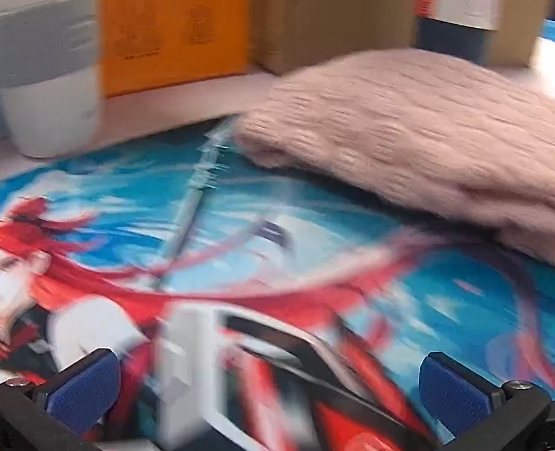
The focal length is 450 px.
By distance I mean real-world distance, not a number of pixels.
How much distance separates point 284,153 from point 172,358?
0.134m

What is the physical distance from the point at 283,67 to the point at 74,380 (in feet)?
1.132

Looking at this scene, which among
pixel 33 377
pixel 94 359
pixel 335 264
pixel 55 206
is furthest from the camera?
pixel 55 206

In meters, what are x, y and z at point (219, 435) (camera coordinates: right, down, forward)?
(-0.017, 0.063, 0.127)

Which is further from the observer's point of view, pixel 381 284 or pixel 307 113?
pixel 307 113

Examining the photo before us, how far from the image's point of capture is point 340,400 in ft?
0.457

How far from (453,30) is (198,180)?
225mm

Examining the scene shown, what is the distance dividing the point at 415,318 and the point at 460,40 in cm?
24.4

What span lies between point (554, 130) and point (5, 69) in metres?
0.310

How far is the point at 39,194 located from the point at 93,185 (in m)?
0.033

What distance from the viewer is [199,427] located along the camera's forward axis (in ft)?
0.424

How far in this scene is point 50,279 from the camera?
0.595 feet

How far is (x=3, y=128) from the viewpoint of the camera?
298 mm

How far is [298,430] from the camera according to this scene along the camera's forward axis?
13.0cm

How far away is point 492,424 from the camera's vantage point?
0.068m

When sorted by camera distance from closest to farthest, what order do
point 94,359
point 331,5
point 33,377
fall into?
1. point 94,359
2. point 33,377
3. point 331,5

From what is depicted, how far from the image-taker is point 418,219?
0.735 feet

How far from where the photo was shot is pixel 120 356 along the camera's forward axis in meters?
0.150

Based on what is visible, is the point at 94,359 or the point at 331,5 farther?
the point at 331,5

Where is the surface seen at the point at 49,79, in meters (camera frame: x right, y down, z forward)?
(-0.135, -0.089, 0.242)

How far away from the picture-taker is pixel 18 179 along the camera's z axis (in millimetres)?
251

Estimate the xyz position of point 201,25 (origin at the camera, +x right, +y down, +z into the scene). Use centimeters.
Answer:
(-6.5, -17.5, 37.1)

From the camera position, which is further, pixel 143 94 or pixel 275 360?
pixel 143 94
